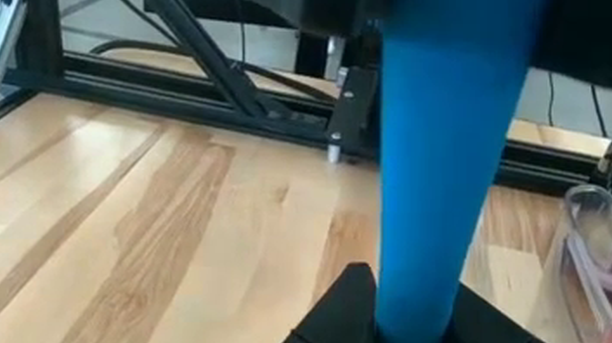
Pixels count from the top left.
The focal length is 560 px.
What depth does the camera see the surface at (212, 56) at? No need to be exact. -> 55 centimeters.
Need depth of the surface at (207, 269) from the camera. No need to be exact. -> 40 centimeters.
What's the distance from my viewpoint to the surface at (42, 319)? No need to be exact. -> 34 centimeters.
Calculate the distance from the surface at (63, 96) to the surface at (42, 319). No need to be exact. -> 32 centimeters.
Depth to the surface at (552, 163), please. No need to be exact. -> 57 centimeters.
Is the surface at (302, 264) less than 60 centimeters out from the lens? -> Yes.
